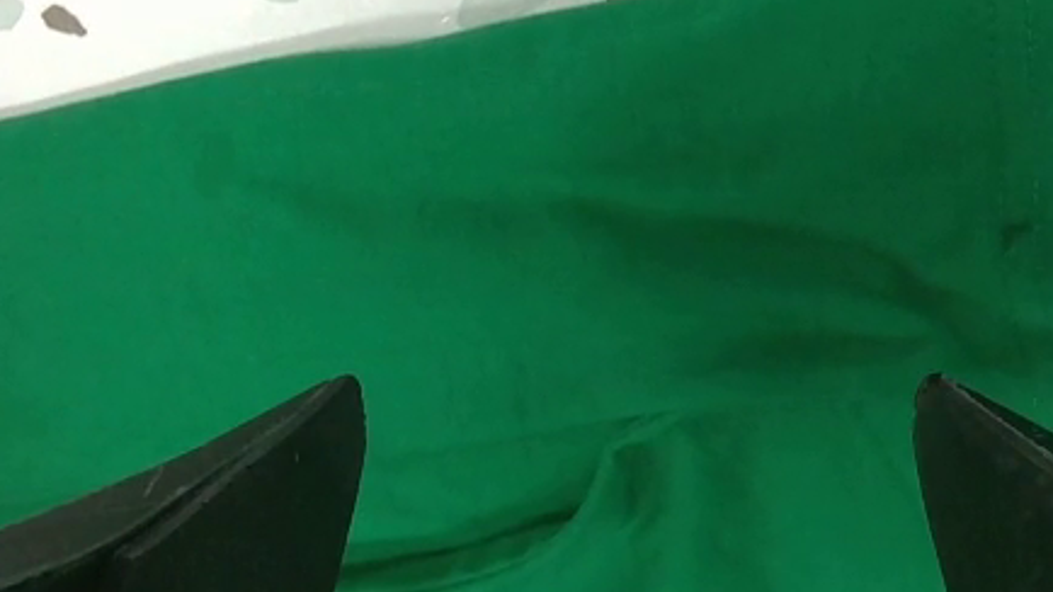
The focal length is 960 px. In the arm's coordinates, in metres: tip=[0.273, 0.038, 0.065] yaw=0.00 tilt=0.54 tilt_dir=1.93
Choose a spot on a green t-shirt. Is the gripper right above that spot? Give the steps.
Green t-shirt: at (639, 260)
Going straight down, the gripper lands at: (689, 289)
Offset right in the image ≈ -0.011 m
Offset up in the image ≈ 0.004 m
Image right, in the arm's axes = (cos(yaw), sin(yaw)) = (cos(0.00), sin(0.00)) = (1.000, 0.000)
Image up, in the arm's axes = (-sin(yaw), cos(yaw)) = (0.000, 1.000)
Move = offset right × image right + offset up × image up = -0.011 × (1.000, 0.000) + 0.004 × (0.000, 1.000) = (-0.011, 0.004) m
Target = tip + move = (0.273, 0.038) + (-0.011, 0.004) = (0.262, 0.042) m
Length of the move = √((-0.011)² + 0.004²) = 0.012 m
Lined up (within 0.02 m)? 0.012 < 0.02, so yes
